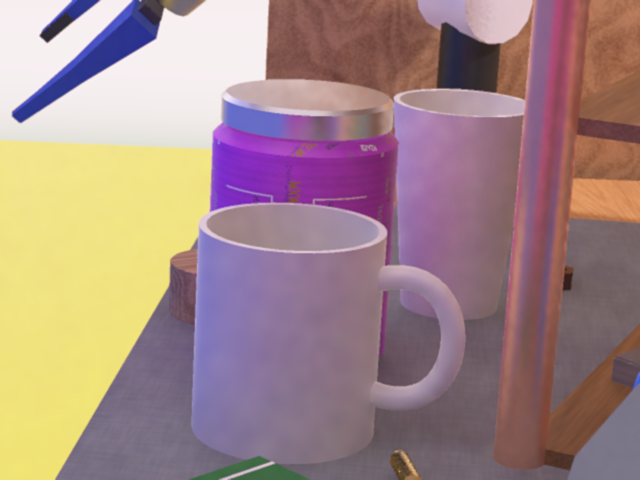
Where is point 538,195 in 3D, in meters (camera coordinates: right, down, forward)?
(0.085, -0.017, 0.643)

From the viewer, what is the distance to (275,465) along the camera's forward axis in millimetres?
573

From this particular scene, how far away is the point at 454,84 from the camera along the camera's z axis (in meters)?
1.11

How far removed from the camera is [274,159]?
72.6cm

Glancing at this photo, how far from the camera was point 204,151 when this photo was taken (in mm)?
5222

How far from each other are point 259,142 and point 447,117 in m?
0.13

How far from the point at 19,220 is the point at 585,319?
11.714 feet

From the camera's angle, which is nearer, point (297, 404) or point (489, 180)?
point (297, 404)

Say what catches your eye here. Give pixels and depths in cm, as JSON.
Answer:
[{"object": "cup", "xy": [457, 191], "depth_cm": 83.2}]

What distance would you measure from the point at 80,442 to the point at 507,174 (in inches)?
10.94

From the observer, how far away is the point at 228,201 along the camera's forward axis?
2.444 feet

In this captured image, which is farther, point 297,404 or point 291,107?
point 291,107

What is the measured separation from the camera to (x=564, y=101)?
633 millimetres

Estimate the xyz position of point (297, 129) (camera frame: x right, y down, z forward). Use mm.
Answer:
(-10, -49, 724)

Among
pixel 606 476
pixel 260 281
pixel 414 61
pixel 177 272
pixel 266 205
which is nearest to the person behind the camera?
pixel 606 476

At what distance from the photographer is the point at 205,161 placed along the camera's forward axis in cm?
508.8

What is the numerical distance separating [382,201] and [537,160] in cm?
12.3

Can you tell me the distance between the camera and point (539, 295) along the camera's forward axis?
0.65 meters
